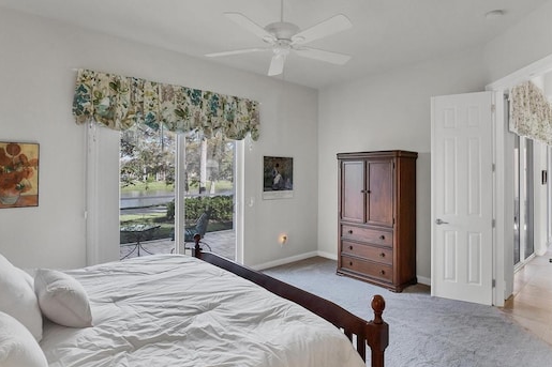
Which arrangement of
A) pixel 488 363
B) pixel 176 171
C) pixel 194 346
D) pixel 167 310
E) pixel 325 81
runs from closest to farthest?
pixel 194 346
pixel 167 310
pixel 488 363
pixel 176 171
pixel 325 81

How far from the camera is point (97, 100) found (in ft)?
11.4

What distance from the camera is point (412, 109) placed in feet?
14.8

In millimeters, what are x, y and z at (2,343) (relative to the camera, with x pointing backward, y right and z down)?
(-1159, -869, 510)

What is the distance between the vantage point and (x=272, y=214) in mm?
5173

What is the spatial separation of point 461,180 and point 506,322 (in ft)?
4.78

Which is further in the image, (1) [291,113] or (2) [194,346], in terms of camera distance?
(1) [291,113]

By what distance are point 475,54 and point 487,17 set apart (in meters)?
0.91

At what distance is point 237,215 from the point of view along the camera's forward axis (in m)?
4.86

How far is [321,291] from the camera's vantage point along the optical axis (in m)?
4.10

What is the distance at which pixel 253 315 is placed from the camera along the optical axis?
68.8 inches

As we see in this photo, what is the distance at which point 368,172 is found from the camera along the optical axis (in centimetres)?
446

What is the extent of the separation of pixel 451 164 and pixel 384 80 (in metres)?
1.64

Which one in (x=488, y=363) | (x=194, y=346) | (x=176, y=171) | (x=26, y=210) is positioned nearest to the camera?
(x=194, y=346)

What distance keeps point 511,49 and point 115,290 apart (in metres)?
3.98

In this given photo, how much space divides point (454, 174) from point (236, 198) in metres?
2.80

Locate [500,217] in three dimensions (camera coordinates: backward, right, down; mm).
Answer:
(-3584, 2381, 362)

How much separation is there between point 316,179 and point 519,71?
3307 millimetres

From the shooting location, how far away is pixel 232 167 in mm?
4851

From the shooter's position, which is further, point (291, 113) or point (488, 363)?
point (291, 113)

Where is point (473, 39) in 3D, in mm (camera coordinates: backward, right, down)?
(-3566, 2130, -1561)

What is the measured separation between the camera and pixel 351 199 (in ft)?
15.4

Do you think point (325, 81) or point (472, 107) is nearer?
point (472, 107)
